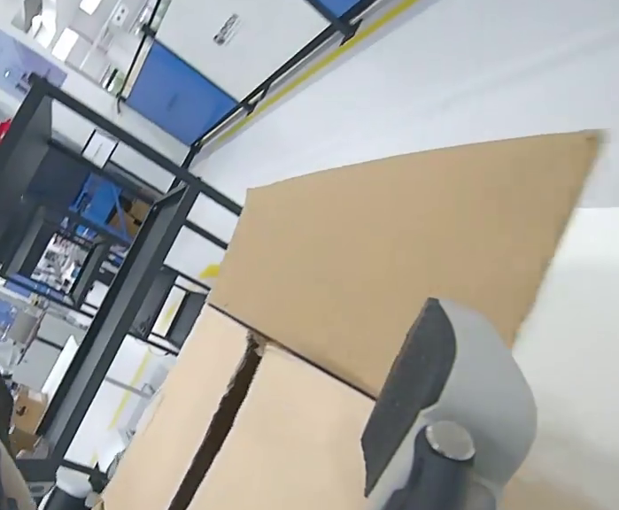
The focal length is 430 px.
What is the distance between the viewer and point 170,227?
821mm

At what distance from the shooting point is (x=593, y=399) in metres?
0.281

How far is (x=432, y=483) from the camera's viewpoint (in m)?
0.069

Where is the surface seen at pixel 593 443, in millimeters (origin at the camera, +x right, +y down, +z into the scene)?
(162, 109, 268)

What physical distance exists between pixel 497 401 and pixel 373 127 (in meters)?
1.871

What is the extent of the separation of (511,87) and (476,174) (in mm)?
1367

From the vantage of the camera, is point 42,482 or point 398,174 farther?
point 42,482

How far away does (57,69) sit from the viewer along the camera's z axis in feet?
10.912

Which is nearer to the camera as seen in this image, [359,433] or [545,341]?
[359,433]

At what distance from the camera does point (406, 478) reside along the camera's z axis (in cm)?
7.1

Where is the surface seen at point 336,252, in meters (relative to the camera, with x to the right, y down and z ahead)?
(0.015, 0.001, 0.263)

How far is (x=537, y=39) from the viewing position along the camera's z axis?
1407 millimetres

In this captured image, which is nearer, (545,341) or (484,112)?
(545,341)

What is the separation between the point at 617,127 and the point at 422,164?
1.066 metres

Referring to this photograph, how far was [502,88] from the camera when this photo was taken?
1.408 m

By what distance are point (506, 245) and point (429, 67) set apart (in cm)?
178.7

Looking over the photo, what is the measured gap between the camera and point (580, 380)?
29.3 cm

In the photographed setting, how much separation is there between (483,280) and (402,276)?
0.042 metres

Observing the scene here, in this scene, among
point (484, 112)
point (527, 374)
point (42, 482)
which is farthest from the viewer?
point (484, 112)

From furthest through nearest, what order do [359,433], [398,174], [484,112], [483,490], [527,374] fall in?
[484,112], [527,374], [398,174], [359,433], [483,490]

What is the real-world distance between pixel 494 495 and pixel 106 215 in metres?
3.741

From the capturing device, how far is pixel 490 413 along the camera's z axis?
80 mm

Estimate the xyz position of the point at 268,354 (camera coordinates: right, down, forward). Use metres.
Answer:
(-0.026, 0.064, 0.267)
